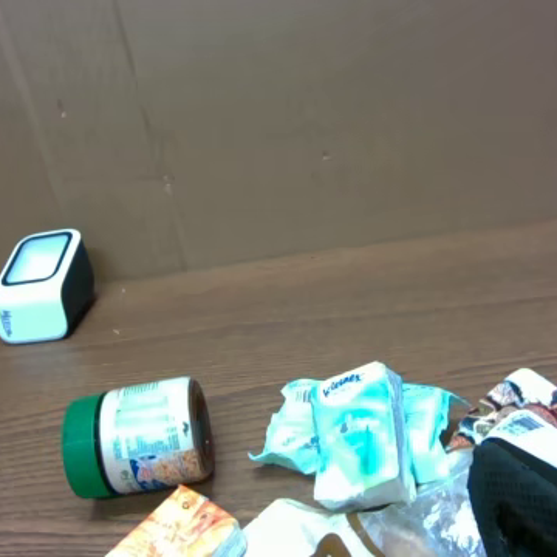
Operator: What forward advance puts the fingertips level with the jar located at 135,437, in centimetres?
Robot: 16.1 centimetres
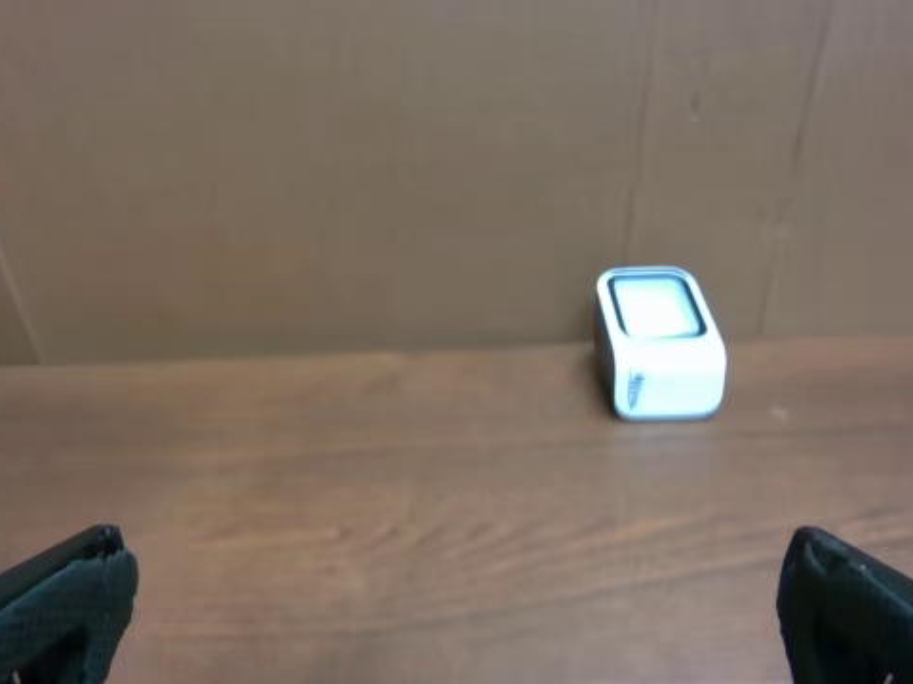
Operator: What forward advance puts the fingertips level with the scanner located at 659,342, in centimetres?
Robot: 37.9 centimetres
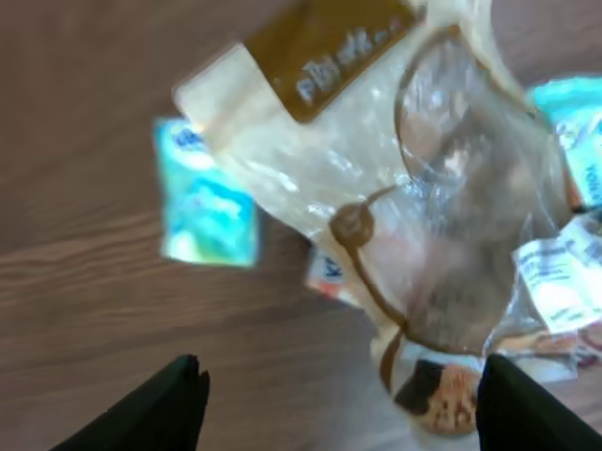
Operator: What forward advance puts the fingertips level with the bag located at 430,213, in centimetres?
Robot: 11.1 centimetres
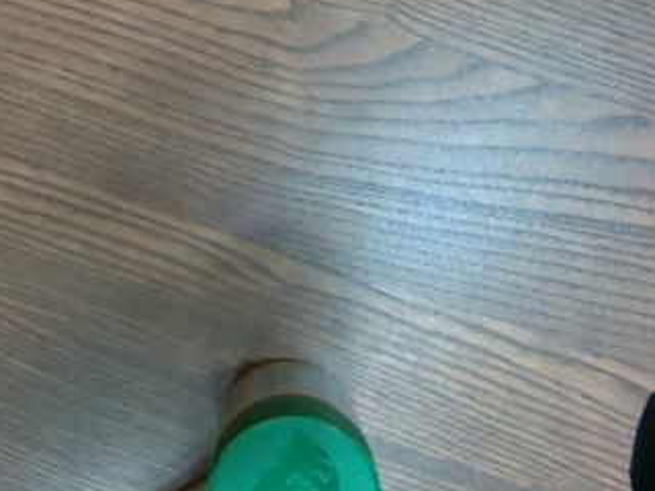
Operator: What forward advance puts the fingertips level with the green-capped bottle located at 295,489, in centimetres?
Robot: 10.0 centimetres
